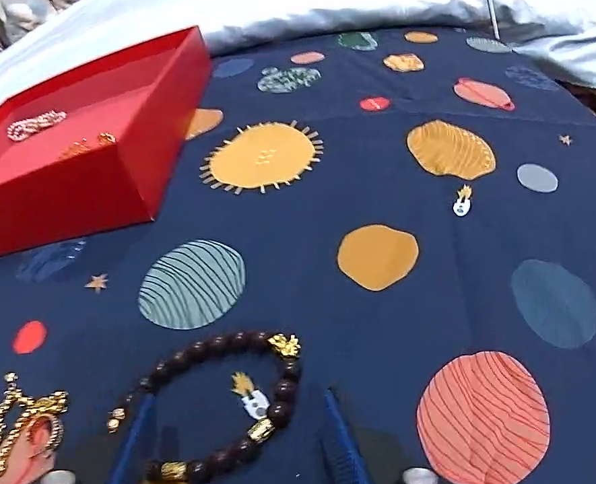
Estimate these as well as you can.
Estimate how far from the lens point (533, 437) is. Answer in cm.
Looks like 10.6 cm.
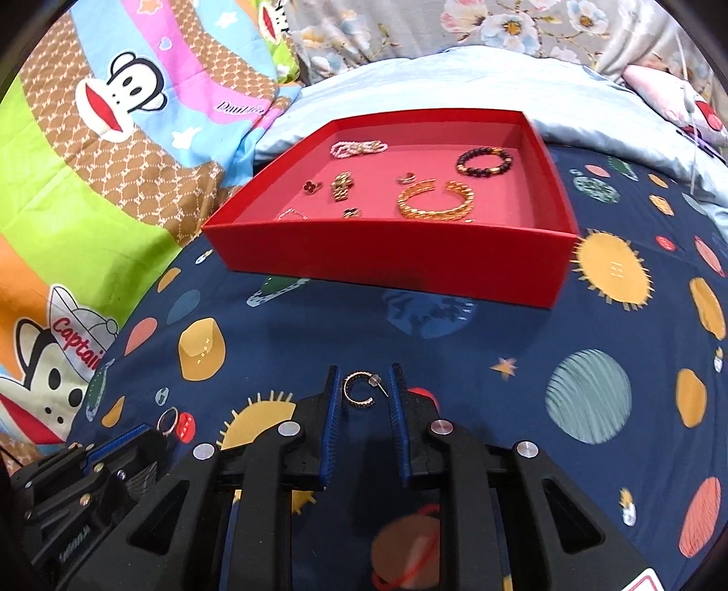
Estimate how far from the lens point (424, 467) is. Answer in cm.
Looks like 6.6 cm.
